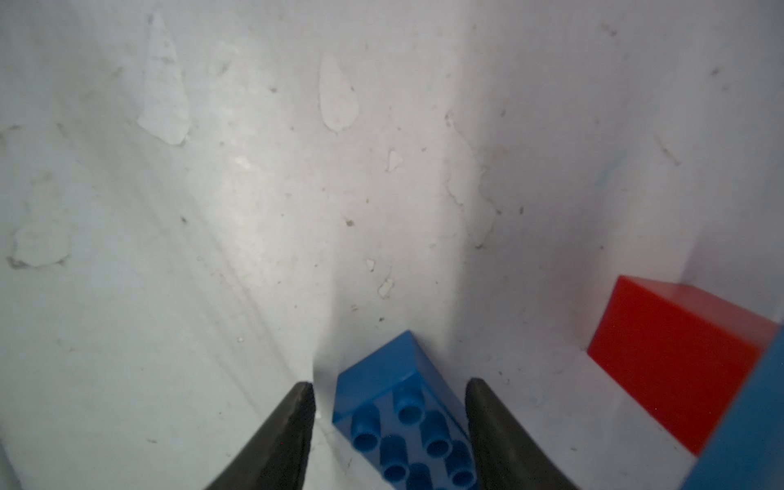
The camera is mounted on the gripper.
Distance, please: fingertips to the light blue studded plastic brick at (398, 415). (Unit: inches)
The gap is 0.5 in.
